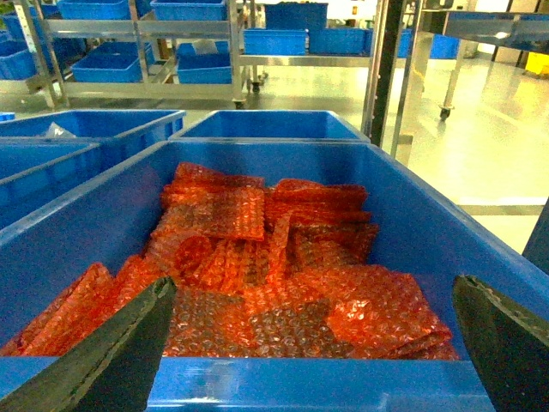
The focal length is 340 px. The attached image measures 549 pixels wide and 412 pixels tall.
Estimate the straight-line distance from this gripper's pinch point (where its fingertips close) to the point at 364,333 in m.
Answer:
0.173

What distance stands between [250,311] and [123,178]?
0.752 feet

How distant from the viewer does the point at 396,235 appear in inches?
16.02

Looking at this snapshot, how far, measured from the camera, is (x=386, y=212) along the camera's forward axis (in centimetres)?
44.3

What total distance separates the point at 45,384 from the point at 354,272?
27.6cm

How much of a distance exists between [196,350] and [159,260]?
125 millimetres

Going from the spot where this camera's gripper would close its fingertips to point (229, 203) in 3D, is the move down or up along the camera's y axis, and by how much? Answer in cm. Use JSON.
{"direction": "up", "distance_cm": 3.6}

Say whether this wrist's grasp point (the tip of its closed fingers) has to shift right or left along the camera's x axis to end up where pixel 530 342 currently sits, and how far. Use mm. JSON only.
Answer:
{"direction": "right", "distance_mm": 46}

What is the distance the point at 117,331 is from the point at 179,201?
437 mm

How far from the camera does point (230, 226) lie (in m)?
0.426

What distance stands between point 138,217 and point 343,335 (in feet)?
0.981

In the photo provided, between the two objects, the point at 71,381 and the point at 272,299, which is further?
the point at 272,299

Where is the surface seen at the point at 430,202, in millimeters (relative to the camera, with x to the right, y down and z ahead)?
(142, -10, 324)

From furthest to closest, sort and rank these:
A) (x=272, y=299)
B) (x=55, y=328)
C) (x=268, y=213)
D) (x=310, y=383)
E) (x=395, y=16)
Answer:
(x=395, y=16) > (x=268, y=213) > (x=272, y=299) > (x=55, y=328) > (x=310, y=383)

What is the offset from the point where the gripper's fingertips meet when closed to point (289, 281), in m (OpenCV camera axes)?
(0.000, 0.041, 0.217)

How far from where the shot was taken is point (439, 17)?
2.404 feet

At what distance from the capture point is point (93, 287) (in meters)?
0.295

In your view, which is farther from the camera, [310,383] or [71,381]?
[310,383]

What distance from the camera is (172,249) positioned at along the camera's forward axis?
1.172 ft

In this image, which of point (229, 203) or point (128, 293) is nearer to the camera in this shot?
point (128, 293)

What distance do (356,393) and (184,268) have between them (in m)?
0.254

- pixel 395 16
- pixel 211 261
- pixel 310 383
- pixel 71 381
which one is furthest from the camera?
pixel 395 16

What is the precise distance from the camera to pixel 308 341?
0.823 feet

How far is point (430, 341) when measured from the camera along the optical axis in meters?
0.252

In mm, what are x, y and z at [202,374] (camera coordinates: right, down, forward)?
(-30, 62, 132)

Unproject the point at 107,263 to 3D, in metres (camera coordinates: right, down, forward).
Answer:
(-0.179, 0.052, 0.355)

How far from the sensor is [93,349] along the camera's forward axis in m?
0.069
